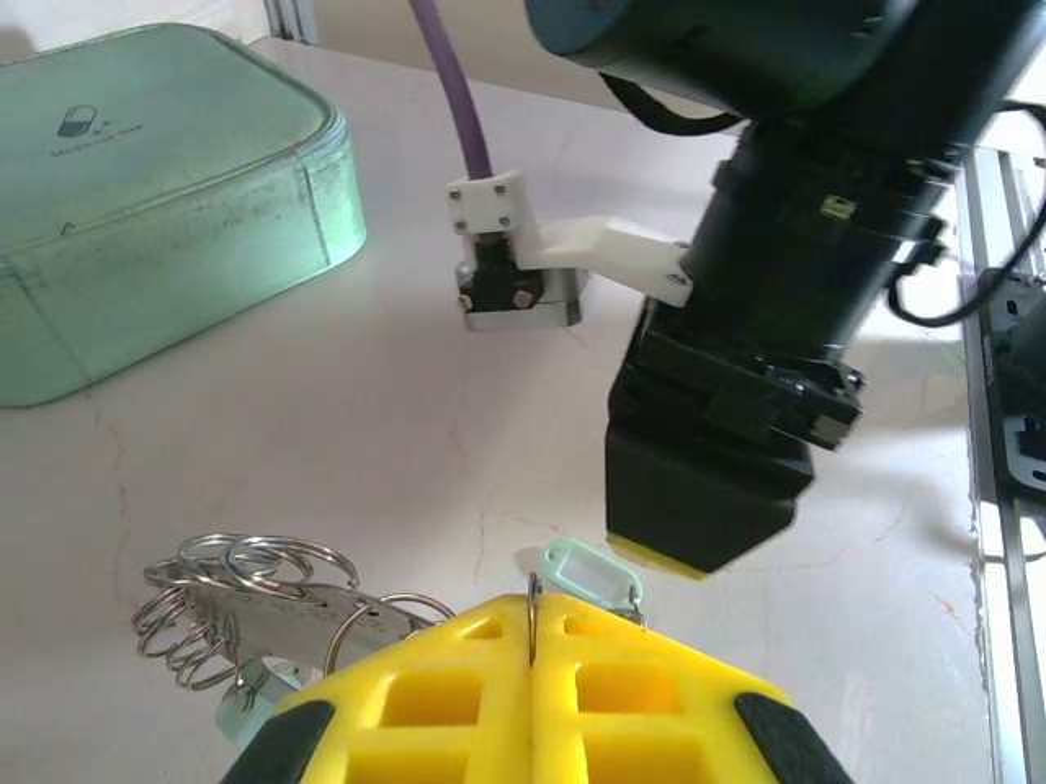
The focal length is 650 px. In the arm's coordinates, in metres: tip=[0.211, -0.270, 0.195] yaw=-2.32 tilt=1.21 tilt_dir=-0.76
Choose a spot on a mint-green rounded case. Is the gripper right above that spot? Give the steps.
Mint-green rounded case: pixel (180, 178)
Going straight down, the gripper lands: below the picture
Gap right in the picture ≈ -0.188 m
Gap up in the picture ≈ 0.284 m
Picture right, in the arm's axes = (cos(yaw), sin(yaw)) = (cos(-2.32), sin(-2.32)) = (-0.681, -0.732)
Picture up, in the arm's axes = (-sin(yaw), cos(yaw)) = (0.732, -0.681)
Move = gap right * picture right + gap up * picture up = -0.188 * (-0.681, -0.732) + 0.284 * (0.732, -0.681) = (0.336, -0.056) m
Goal = tip + move = (0.211, -0.270) + (0.336, -0.056) = (0.547, -0.326) m
Distance to move = sqrt(0.336^2 + (-0.056)^2) = 0.341 m
Lined up (within 0.02 m)? 0.341 >= 0.02, so no
